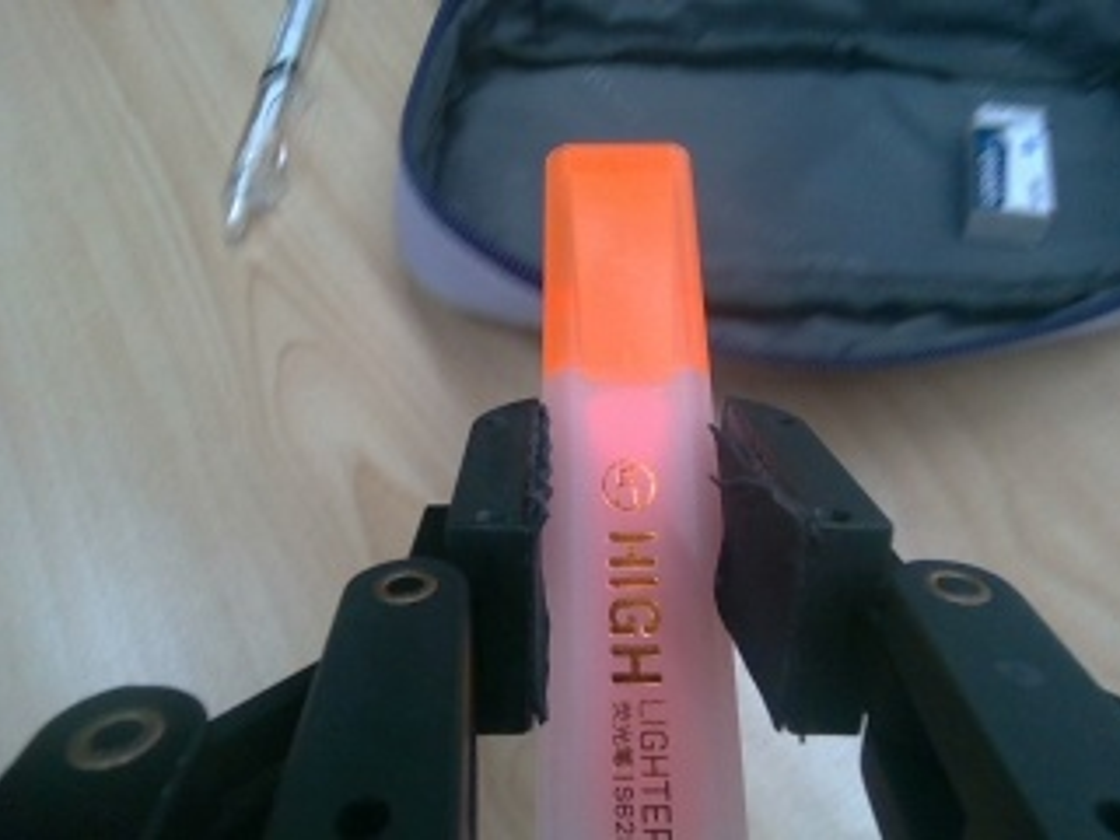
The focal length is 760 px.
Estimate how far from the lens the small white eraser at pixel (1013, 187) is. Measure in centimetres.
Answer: The depth is 19.5 cm.
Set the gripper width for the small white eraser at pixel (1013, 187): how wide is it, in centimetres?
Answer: Looks like 2.0 cm.
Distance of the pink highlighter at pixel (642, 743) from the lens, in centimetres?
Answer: Close to 8.3 cm.
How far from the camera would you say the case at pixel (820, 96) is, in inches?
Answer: Approximately 9.0 in.
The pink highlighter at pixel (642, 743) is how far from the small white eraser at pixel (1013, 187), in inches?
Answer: Roughly 7.2 in.
